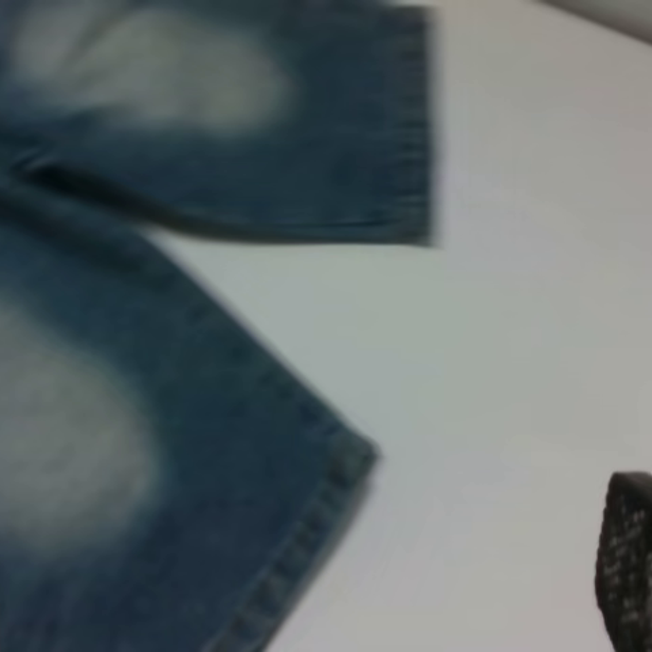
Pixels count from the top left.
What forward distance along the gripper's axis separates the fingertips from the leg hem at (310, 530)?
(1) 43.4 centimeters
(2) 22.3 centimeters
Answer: (2) 22.3 centimeters
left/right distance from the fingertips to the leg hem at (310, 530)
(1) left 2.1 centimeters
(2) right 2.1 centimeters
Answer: (2) right 2.1 centimeters
